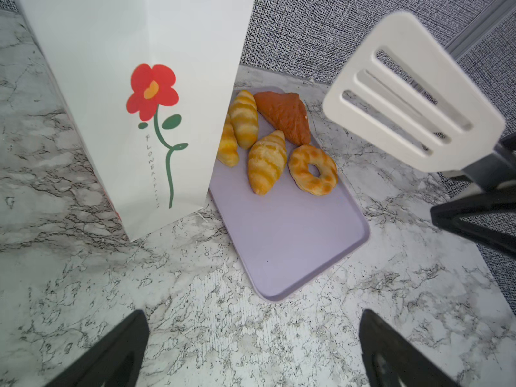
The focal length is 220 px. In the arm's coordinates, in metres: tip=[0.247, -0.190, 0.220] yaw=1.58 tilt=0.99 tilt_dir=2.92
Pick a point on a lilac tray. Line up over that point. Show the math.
Lilac tray: pixel (301, 241)
Spot straight below the gripper: (192, 322)
Offset right in the picture ≈ 0.169 m
Offset up in the picture ≈ 0.113 m
Picture right, in the arm's axes = (cos(yaw), sin(yaw)) = (cos(1.58), sin(1.58)) = (-0.009, 1.000)
Picture up, in the arm's axes = (-sin(yaw), cos(yaw)) = (-1.000, -0.009)
Move = offset right · picture right + offset up · picture up = 0.169 · (-0.009, 1.000) + 0.113 · (-1.000, -0.009) = (-0.115, 0.168) m
New position = tip + move = (0.247, -0.190) + (-0.115, 0.168) = (0.132, -0.022) m
Length of the move = √((-0.115)² + 0.168²) = 0.204 m
Lined up before the move (within 0.02 m)? 0.204 ≥ 0.02, so no
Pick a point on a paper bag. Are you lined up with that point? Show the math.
Paper bag: pixel (147, 100)
Spot straight below the gripper: (192, 322)
Offset right in the picture ≈ -0.066 m
Offset up in the picture ≈ 0.121 m
Picture right, in the arm's axes = (cos(yaw), sin(yaw)) = (cos(1.58), sin(1.58)) = (-0.009, 1.000)
Picture up, in the arm's axes = (-sin(yaw), cos(yaw)) = (-1.000, -0.009)
Move = offset right · picture right + offset up · picture up = -0.066 · (-0.009, 1.000) + 0.121 · (-1.000, -0.009) = (-0.120, -0.067) m
New position = tip + move = (0.247, -0.190) + (-0.120, -0.067) = (0.127, -0.257) m
Length of the move = √((-0.120)² + (-0.067)²) = 0.137 m
Lined up (within 0.02 m)? 0.137 ≥ 0.02, so no
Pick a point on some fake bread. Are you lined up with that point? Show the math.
Fake bread: pixel (266, 162)
Spot straight below the gripper: (192, 322)
Offset right in the picture ≈ 0.093 m
Offset up in the picture ≈ 0.224 m
Picture right, in the arm's axes = (cos(yaw), sin(yaw)) = (cos(1.58), sin(1.58)) = (-0.009, 1.000)
Picture up, in the arm's axes = (-sin(yaw), cos(yaw)) = (-1.000, -0.009)
Move = offset right · picture right + offset up · picture up = 0.093 · (-0.009, 1.000) + 0.224 · (-1.000, -0.009) = (-0.225, 0.091) m
New position = tip + move = (0.247, -0.190) + (-0.225, 0.091) = (0.022, -0.099) m
Length of the move = √((-0.225)² + 0.091²) = 0.243 m
Lined up (within 0.02 m)? 0.243 ≥ 0.02, so no
